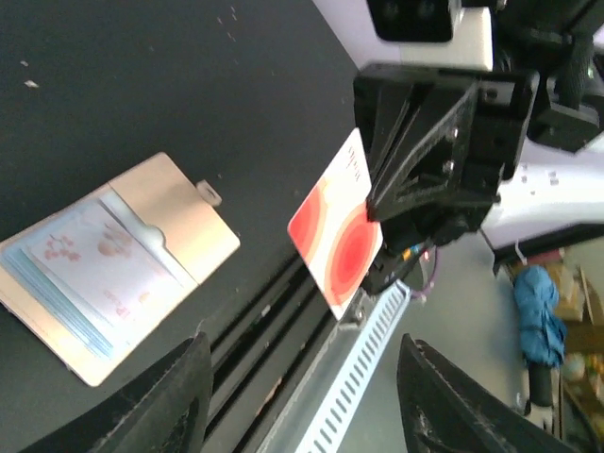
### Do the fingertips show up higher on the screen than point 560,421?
yes

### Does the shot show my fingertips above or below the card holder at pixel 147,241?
below

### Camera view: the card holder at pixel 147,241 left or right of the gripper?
left

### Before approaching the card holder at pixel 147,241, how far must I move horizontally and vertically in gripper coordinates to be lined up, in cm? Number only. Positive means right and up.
-12.1, -5.8

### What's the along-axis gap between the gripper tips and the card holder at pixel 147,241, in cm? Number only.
17.5

